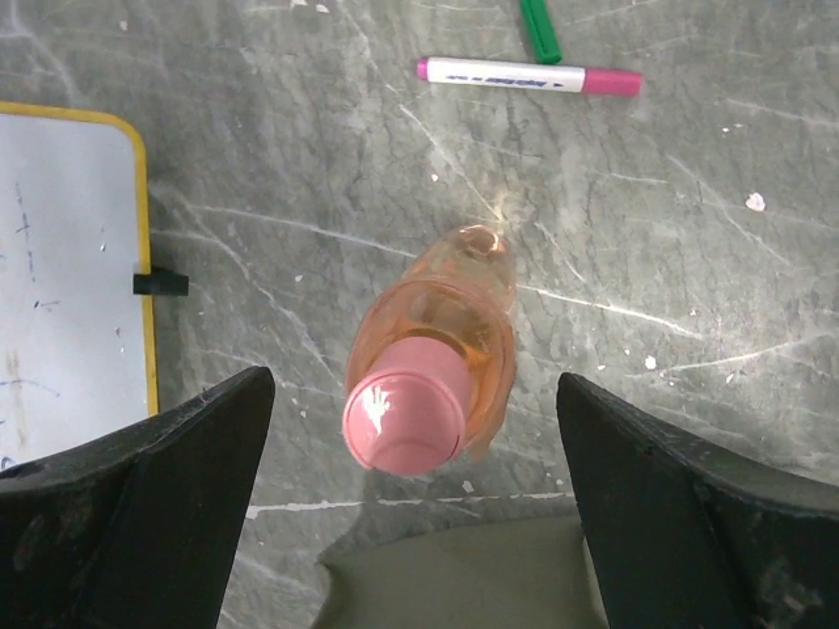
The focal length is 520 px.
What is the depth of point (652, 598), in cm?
9.2
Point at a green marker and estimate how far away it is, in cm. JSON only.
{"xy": [546, 55], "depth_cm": 27.6}
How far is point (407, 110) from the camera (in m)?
0.303
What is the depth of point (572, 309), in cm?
31.1
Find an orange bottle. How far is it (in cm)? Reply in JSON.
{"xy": [433, 359], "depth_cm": 12.8}
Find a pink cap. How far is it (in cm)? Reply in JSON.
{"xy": [407, 412], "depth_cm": 12.1}
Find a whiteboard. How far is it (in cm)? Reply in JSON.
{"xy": [76, 343], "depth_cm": 31.4}
